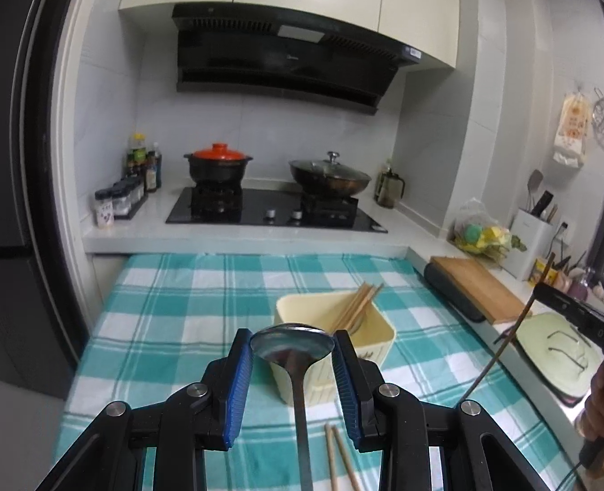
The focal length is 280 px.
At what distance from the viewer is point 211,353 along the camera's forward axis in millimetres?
436

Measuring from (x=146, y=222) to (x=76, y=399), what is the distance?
0.586 metres

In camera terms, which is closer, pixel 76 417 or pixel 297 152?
pixel 76 417

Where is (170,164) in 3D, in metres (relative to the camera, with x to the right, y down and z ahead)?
(-0.585, -0.376, 1.115)

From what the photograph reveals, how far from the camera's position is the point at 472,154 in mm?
900

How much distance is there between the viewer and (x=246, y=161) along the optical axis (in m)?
0.928

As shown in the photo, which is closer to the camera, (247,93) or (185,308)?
(185,308)

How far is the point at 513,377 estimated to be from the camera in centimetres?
44.6

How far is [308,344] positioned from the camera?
105 millimetres

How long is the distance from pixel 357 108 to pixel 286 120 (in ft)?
1.078

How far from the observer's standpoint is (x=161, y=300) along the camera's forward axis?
0.531m

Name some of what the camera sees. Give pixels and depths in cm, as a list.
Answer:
- metal spoon (293, 352): 10.5 cm
- cream utensil box (327, 322): 45.3 cm
- red-lidded pot (218, 162): 85.5 cm
- wok (329, 178): 91.7 cm

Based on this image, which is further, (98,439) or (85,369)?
(85,369)

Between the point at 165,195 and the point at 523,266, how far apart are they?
1417mm

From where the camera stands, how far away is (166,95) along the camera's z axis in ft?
3.203

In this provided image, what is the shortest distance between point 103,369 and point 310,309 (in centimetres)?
37.1

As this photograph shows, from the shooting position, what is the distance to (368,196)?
56.43 inches

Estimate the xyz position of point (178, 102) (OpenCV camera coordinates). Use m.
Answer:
(-0.525, -0.635, 1.004)
